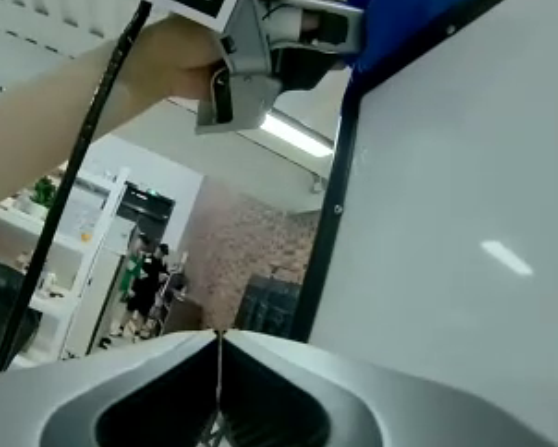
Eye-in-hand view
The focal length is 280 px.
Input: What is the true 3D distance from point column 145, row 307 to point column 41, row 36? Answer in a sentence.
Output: Measured in 3D, the distance from point column 145, row 307 to point column 41, row 36 is 3.96 m.
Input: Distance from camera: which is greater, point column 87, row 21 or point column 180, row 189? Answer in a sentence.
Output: Of point column 87, row 21 and point column 180, row 189, the more remote from the camera is point column 180, row 189.
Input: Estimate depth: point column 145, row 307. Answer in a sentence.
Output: In camera coordinates, point column 145, row 307 has a depth of 4.12 m.
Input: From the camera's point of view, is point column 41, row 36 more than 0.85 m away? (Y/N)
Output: Y
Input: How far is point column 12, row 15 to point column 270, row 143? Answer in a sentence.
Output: A string stretched from point column 12, row 15 to point column 270, row 143 would measure 2.53 m.
